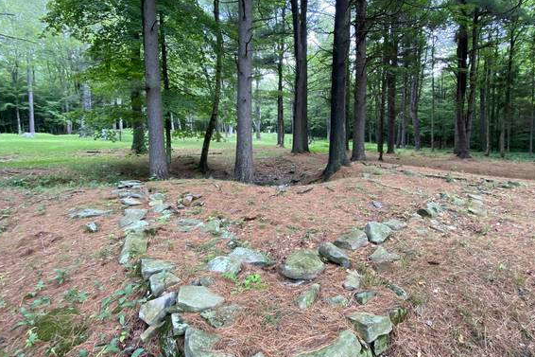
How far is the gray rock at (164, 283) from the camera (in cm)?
207.0
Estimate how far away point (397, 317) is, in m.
1.830
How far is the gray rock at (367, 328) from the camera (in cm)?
170.7
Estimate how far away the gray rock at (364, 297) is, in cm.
197.5
